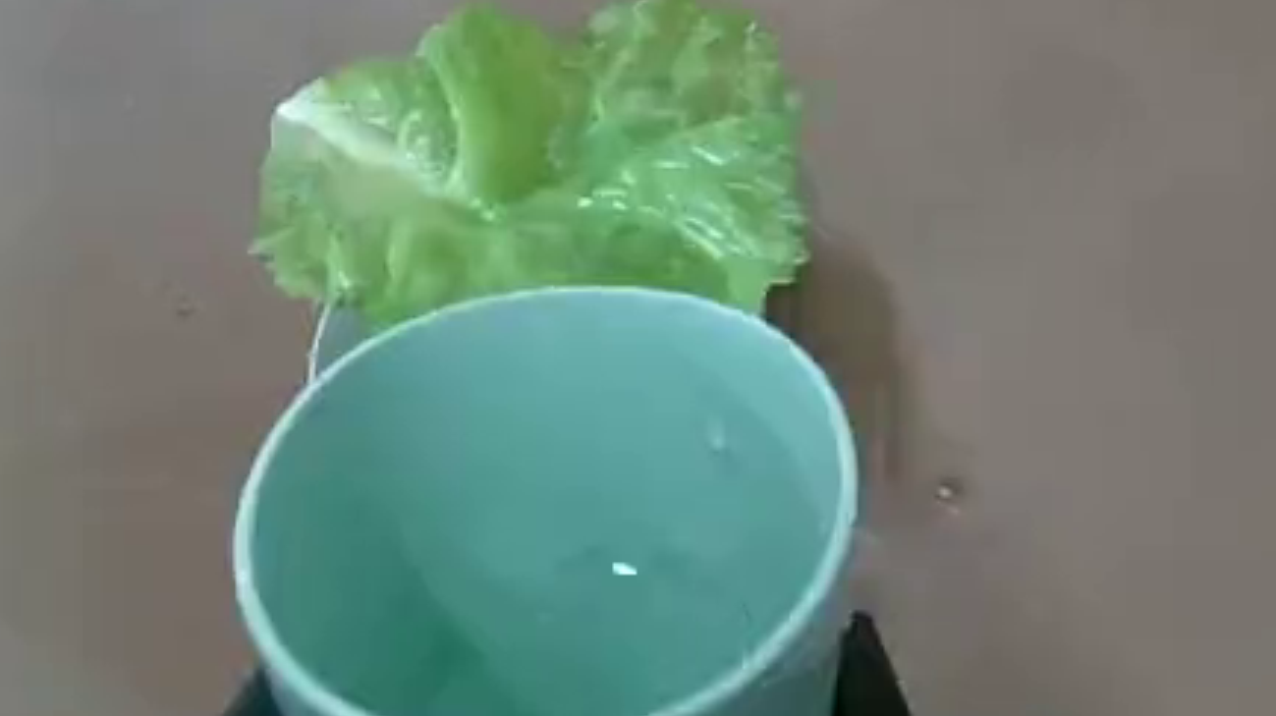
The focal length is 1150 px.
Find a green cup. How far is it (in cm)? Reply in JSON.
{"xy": [546, 525], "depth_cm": 15.1}
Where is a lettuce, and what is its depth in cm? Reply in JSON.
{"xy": [502, 157], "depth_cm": 28.8}
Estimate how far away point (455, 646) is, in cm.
15.4
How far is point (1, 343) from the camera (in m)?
0.422
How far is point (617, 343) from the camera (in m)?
0.137
